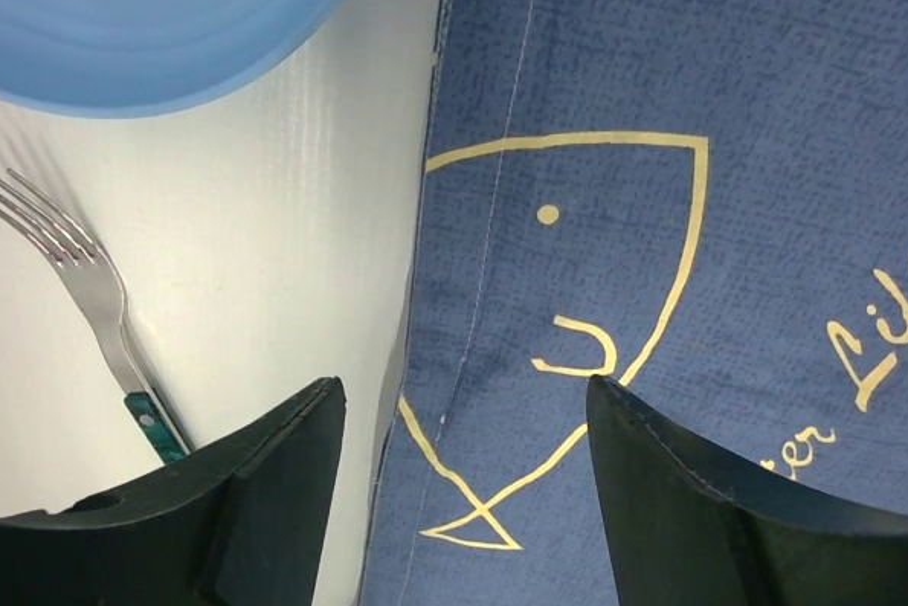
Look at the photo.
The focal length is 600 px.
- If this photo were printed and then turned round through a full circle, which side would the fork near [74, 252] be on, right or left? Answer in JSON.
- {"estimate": "left"}
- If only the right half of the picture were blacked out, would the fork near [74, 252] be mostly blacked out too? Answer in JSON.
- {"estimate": "no"}
